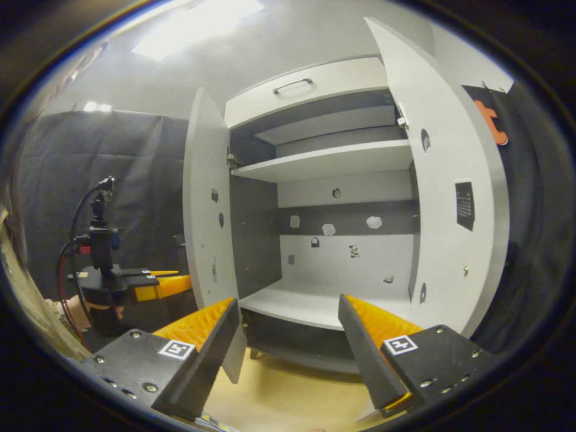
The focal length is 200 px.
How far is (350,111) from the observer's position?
0.450m

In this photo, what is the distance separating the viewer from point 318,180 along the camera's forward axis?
0.661m

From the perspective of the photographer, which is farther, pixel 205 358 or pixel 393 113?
pixel 393 113

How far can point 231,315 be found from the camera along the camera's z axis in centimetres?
12.3

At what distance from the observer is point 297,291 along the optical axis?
0.640 metres

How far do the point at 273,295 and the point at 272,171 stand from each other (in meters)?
0.463

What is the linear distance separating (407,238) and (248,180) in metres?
0.555

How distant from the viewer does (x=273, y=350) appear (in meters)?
0.485

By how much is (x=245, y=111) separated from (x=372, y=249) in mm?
639

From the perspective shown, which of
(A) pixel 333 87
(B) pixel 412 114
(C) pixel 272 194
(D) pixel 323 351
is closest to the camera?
(B) pixel 412 114

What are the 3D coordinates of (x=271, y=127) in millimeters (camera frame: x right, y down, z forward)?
(-52, -321, 552)

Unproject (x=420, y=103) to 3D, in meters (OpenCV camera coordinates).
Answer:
(0.168, -0.163, 0.157)

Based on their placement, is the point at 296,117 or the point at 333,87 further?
the point at 296,117

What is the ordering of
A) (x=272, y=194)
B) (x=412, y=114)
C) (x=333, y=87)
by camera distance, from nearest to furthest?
(x=412, y=114)
(x=333, y=87)
(x=272, y=194)

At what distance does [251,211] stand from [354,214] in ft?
1.118

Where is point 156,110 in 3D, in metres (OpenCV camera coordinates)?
(-0.839, -0.780, 0.838)

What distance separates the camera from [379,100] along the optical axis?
0.361 metres

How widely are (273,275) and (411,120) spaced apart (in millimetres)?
701

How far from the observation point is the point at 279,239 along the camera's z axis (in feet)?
2.452

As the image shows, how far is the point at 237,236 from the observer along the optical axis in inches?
22.46

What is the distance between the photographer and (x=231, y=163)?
21.85 inches

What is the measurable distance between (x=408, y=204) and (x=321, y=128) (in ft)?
1.294

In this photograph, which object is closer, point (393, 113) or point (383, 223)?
point (393, 113)
